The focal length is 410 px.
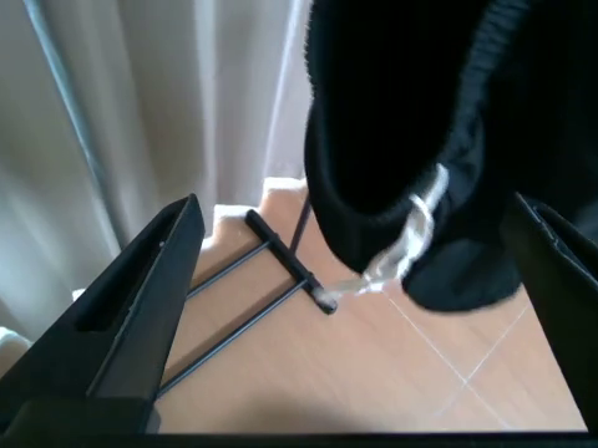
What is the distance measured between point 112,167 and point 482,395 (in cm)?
106.7

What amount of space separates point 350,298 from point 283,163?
1.479 ft

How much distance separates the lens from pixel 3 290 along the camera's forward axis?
76.2cm

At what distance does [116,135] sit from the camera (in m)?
0.681

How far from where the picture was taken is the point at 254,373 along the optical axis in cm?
102.4

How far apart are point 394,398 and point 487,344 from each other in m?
0.351

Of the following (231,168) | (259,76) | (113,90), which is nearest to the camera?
(113,90)

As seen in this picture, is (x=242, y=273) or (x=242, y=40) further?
(x=242, y=273)

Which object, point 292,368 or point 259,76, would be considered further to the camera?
point 292,368

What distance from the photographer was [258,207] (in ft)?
4.177

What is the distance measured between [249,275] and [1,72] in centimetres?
77.2

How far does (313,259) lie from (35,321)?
700mm

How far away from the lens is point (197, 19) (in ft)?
2.022

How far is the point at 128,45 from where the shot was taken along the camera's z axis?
23.58 inches

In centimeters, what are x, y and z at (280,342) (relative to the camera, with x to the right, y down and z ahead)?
(-4.7, 31.6, 107.9)

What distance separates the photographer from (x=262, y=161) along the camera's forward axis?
3.466 ft

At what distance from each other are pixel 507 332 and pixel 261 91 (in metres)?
1.007

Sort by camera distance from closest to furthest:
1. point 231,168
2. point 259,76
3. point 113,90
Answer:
point 113,90, point 259,76, point 231,168

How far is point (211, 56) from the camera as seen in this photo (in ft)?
2.257

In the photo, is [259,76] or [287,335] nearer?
[259,76]

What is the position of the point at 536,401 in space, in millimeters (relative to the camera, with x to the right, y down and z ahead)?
(670, 502, 1091)

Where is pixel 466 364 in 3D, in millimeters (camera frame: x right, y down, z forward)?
(479, 401, 1122)

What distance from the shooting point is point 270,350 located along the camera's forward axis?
1064 millimetres
